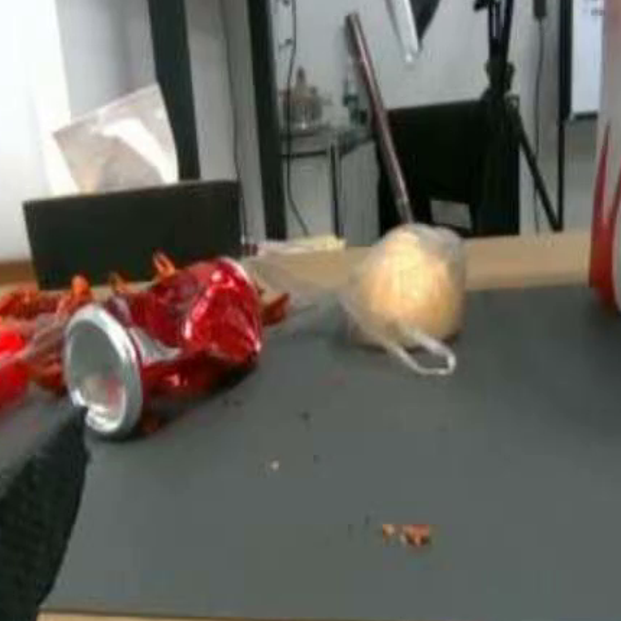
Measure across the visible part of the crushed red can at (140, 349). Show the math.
True size ≈ 13.4 cm
Opposite edges: (68, 392), (252, 283)
Size in pixels = √((252 − 68)² + (392 − 283)²) = 214 px
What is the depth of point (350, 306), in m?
0.475
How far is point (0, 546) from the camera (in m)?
0.090
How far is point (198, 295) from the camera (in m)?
0.428
